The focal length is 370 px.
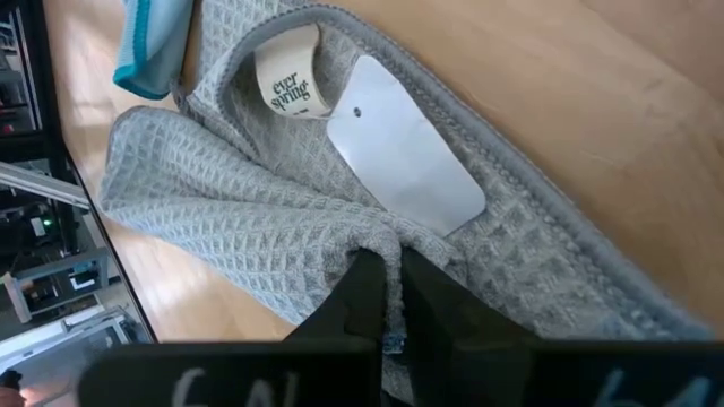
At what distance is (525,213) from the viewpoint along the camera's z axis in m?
0.087

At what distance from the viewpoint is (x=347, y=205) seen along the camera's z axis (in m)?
0.121

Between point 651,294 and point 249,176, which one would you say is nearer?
point 651,294

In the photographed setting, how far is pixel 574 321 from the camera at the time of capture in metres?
0.084

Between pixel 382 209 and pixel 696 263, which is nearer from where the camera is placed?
pixel 696 263

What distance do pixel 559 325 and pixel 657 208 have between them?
34 mm

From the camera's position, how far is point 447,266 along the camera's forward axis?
10.0 cm

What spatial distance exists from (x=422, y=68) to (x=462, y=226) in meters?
0.044

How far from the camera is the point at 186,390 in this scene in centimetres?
3.6

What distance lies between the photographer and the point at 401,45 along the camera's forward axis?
9.9cm

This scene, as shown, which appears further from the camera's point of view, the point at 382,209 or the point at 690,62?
the point at 382,209

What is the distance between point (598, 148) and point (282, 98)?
3.92 inches

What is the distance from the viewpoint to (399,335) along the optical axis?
9.3cm

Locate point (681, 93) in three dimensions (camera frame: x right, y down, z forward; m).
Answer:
(0.057, -0.019, 0.064)

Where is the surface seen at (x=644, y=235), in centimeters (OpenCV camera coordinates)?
(5.8, 0.7, 7.4)

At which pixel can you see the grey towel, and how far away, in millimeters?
(379, 240), 99 millimeters

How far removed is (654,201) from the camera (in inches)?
2.81

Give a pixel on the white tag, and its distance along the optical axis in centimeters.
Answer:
[396,158], 10.8 centimeters

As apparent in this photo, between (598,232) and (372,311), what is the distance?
5.2 cm
